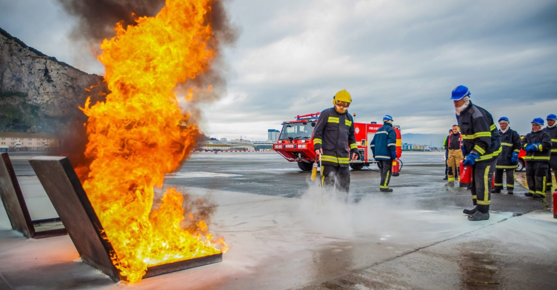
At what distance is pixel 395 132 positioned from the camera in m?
8.61

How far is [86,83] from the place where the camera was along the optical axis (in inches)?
152

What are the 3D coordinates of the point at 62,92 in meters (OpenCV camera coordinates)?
(-3.44, -0.84, 5.48)

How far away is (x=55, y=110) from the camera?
21.0ft

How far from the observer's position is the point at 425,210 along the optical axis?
19.3 ft

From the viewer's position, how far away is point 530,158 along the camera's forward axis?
8.14m

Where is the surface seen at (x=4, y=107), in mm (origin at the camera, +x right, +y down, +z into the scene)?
(-27700, -3798, 34750)

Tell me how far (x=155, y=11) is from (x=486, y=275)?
3.82 metres

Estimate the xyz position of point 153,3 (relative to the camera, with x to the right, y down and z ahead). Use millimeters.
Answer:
(-1254, -1423, 3451)

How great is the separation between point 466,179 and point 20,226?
6.16 metres

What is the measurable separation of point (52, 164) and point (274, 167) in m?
17.2

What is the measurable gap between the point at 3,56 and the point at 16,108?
4.65 metres

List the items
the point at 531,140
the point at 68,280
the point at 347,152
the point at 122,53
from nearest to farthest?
1. the point at 68,280
2. the point at 122,53
3. the point at 347,152
4. the point at 531,140

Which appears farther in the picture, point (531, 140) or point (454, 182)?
point (454, 182)

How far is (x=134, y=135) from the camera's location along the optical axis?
301cm

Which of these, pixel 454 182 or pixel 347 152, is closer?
pixel 347 152

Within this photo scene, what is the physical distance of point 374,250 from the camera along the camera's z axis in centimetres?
347

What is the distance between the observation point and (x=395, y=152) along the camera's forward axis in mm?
8289

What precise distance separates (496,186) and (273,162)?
19171mm

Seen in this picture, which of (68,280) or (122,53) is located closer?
(68,280)

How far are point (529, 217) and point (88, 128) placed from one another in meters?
6.08

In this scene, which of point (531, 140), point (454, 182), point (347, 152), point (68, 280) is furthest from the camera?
point (454, 182)

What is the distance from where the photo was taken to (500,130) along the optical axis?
8906 mm
